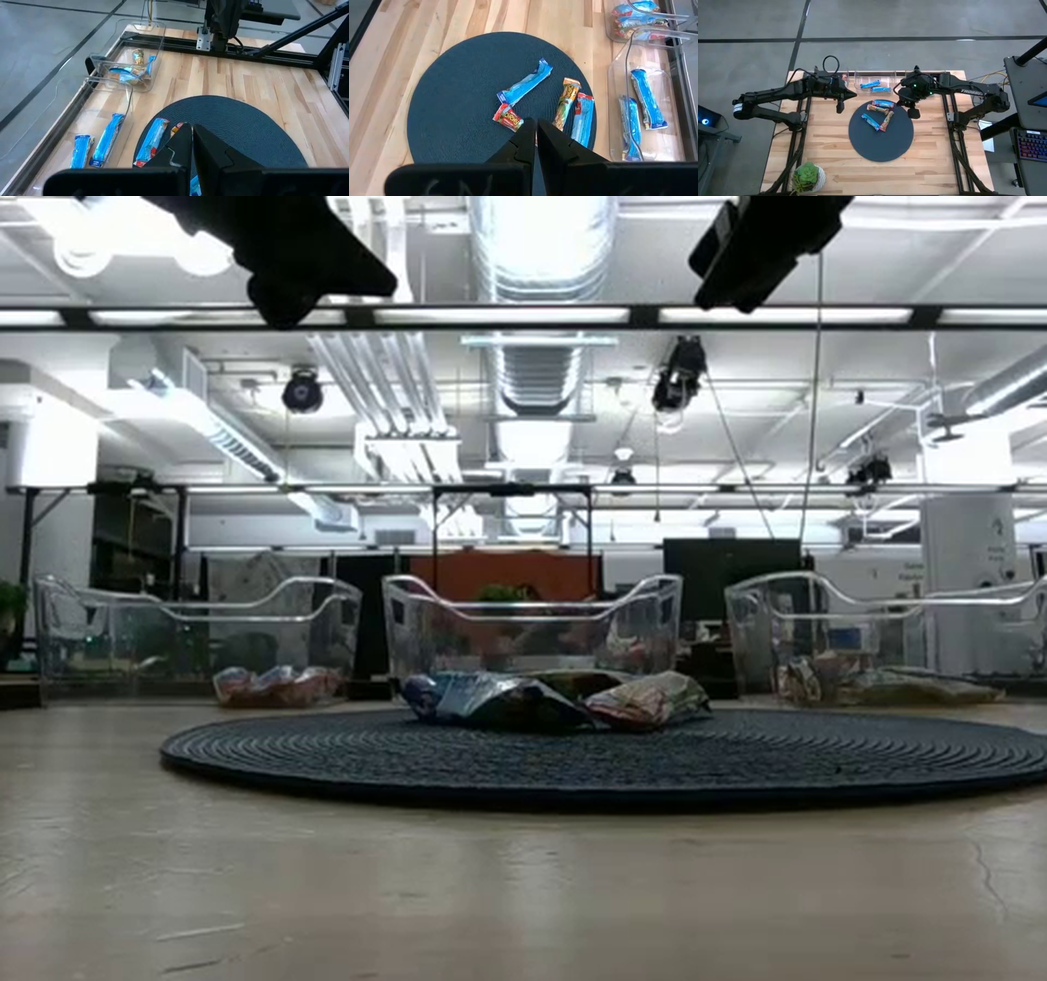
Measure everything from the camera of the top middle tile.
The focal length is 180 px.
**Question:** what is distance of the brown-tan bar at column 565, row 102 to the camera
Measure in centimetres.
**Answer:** 34.2 cm

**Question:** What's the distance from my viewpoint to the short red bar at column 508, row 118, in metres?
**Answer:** 0.337 m

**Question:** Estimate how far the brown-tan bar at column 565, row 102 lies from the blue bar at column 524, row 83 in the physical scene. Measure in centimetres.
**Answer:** 8.9 cm

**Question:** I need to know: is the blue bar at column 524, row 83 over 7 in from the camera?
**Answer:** Yes

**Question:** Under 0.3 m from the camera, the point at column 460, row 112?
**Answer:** No

